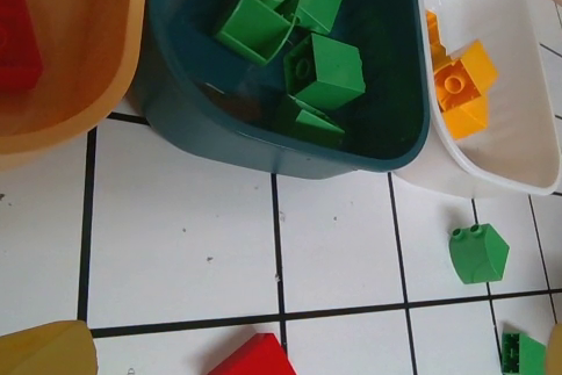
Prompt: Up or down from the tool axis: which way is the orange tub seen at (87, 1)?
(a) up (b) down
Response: (a)

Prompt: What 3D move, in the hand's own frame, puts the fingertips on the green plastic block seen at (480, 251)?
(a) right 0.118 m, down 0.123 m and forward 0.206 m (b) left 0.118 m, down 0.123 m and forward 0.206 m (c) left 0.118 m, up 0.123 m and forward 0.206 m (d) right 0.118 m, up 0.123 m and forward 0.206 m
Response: (a)

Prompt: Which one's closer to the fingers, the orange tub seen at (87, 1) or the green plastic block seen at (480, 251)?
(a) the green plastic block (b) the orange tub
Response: (b)

